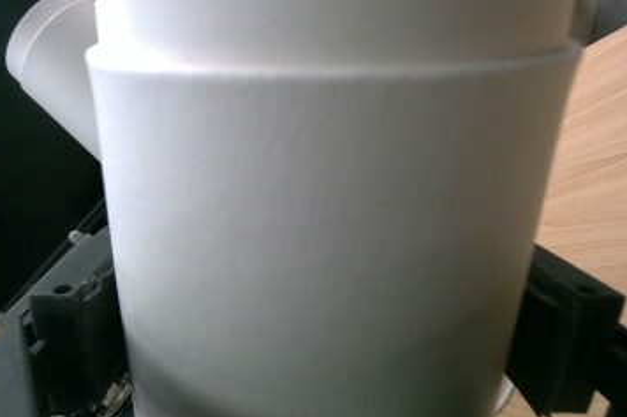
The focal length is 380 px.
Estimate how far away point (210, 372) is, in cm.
5.7
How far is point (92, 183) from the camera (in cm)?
127.5
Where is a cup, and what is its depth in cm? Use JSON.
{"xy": [319, 247], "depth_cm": 4.7}
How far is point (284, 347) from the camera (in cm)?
5.3
